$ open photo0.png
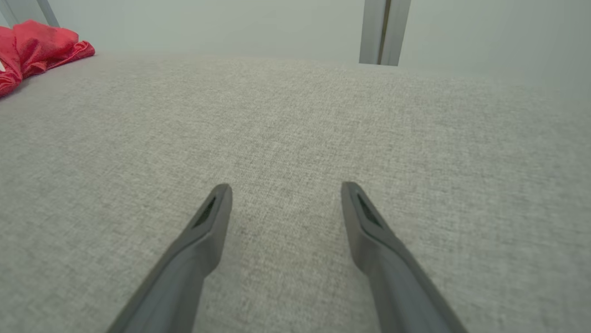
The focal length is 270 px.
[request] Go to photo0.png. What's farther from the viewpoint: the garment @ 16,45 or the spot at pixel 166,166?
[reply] garment @ 16,45
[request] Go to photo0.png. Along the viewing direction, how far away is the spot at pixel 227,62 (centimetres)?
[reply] 26.1
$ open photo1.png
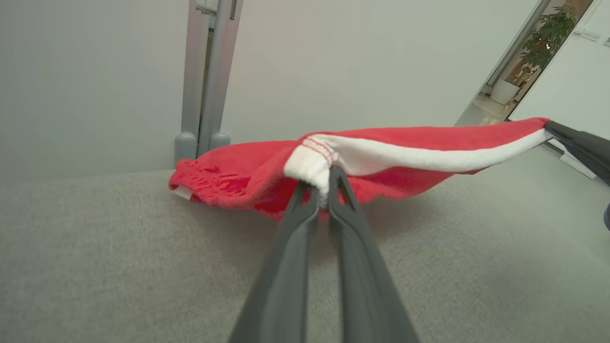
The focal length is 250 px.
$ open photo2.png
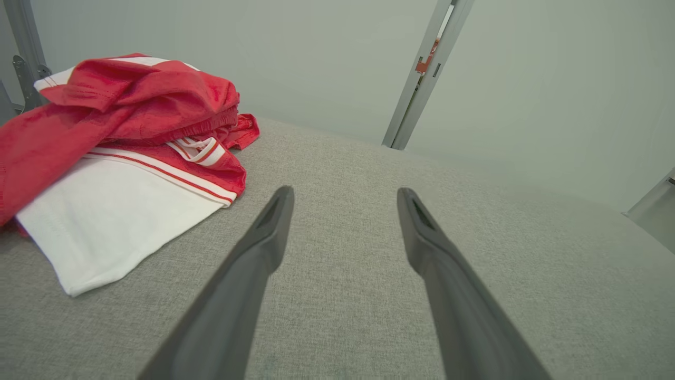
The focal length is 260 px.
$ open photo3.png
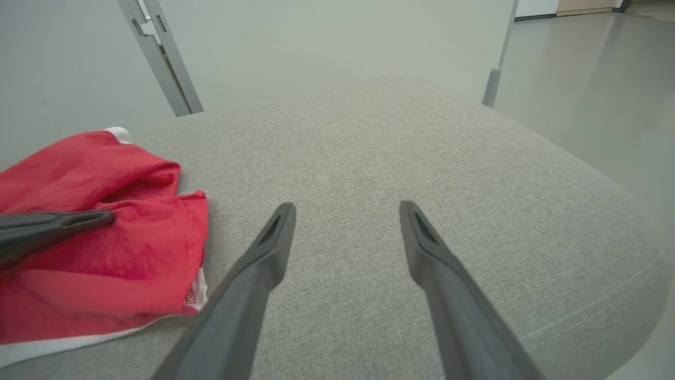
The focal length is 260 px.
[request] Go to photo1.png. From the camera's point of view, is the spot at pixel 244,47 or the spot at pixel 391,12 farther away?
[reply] spot at pixel 391,12
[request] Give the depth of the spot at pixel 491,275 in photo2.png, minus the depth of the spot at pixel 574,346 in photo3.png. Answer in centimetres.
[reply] 9.5
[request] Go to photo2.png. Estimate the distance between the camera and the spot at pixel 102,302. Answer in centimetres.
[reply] 16.3
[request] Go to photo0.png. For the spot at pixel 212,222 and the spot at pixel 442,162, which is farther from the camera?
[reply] spot at pixel 442,162
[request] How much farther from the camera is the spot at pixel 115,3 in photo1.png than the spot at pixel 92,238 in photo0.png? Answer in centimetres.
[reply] 23.2
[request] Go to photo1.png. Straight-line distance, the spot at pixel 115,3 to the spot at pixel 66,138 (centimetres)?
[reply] 23.6
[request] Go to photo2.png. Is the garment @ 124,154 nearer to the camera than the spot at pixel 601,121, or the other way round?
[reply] garment @ 124,154
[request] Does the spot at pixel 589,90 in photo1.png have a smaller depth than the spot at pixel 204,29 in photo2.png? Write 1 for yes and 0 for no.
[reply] 0
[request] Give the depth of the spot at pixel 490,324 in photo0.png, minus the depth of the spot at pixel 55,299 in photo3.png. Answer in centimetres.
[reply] -7.4
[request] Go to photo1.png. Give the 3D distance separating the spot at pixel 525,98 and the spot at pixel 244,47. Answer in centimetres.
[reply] 364.8
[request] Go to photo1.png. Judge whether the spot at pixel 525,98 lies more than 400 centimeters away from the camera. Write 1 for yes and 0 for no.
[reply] 0
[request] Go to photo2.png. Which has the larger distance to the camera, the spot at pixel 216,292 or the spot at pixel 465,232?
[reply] spot at pixel 465,232
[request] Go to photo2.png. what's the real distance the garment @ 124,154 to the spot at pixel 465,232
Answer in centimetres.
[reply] 36.8
